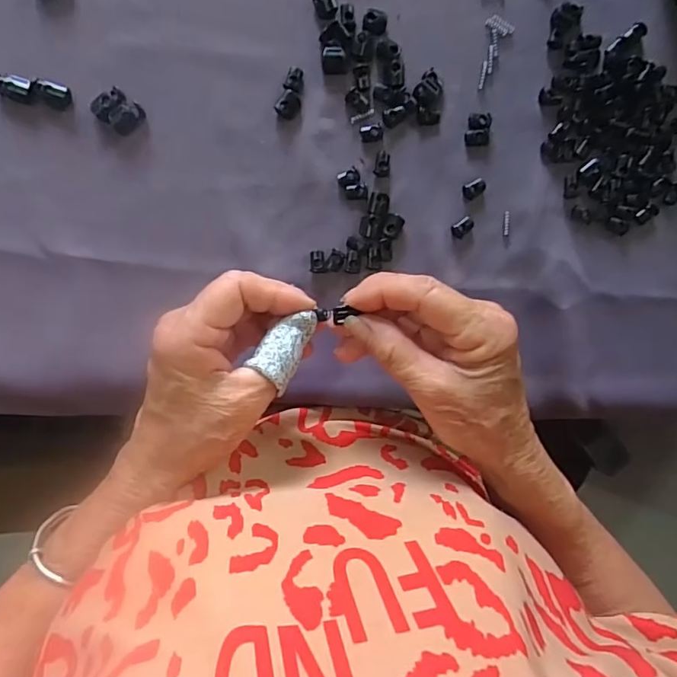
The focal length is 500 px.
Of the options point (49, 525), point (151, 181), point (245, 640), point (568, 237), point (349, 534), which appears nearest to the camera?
point (245, 640)

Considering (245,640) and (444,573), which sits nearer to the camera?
(245,640)

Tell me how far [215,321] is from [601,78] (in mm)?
289

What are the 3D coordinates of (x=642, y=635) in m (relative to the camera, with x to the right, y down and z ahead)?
(0.164, 0.160, 0.275)

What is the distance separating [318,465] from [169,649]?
123 millimetres

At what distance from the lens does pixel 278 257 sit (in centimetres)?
32.0

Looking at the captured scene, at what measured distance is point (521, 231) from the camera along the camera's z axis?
331mm

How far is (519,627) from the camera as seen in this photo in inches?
7.47

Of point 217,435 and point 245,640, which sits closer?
point 245,640

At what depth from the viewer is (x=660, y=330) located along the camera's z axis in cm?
35.1

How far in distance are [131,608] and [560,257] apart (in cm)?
31.5

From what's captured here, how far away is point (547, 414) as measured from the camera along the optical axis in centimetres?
35.3

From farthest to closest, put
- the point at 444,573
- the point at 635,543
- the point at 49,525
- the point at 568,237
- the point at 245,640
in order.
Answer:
the point at 635,543 > the point at 568,237 > the point at 49,525 > the point at 444,573 > the point at 245,640

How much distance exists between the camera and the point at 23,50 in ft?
0.947

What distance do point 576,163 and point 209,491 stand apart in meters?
0.304

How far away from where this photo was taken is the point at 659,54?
0.325m

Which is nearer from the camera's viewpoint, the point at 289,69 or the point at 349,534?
the point at 349,534

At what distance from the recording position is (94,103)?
294 mm

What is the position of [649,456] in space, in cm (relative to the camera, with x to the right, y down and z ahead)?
(57.5, 21.8, 94.0)

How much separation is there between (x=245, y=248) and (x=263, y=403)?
11.6 cm

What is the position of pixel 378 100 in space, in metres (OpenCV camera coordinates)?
(0.025, -0.148, 0.312)

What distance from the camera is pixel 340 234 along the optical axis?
12.60 inches

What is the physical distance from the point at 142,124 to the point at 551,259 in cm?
27.3
